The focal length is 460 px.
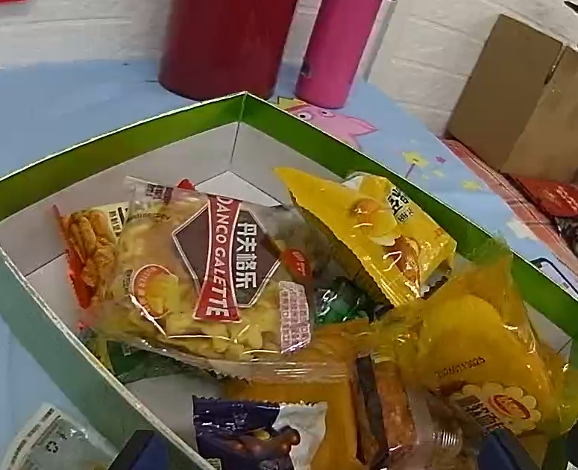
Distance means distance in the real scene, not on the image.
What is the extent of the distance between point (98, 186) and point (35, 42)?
1.139 feet

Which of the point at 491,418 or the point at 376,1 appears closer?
the point at 491,418

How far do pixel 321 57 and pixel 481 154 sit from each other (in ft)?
1.28

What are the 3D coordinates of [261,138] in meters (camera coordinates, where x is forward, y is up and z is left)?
(0.329, 0.071, 0.020)

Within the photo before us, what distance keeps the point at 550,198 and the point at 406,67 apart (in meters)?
0.32

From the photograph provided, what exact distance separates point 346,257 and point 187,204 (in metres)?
0.08

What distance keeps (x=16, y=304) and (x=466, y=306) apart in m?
0.18

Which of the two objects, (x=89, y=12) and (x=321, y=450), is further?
(x=89, y=12)

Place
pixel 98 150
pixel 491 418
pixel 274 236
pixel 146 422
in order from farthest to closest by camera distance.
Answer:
1. pixel 98 150
2. pixel 274 236
3. pixel 491 418
4. pixel 146 422

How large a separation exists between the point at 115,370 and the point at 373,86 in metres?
0.56

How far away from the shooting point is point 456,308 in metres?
0.16

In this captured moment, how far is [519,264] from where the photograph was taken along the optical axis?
246 mm

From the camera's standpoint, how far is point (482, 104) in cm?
73.0

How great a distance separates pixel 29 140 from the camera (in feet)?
1.14

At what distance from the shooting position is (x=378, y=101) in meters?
0.58

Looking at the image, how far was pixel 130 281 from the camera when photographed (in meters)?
0.17

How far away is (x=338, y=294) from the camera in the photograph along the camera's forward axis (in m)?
0.21

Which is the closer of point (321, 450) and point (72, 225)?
point (321, 450)

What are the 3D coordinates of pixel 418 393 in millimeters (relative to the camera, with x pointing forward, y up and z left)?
(161, -59, -49)

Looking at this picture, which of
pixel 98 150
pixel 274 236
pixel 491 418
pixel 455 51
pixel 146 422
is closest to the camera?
pixel 146 422

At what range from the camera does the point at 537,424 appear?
0.15 m

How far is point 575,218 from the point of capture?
667 millimetres

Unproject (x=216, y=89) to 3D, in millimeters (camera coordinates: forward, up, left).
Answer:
(466, 156, 77)
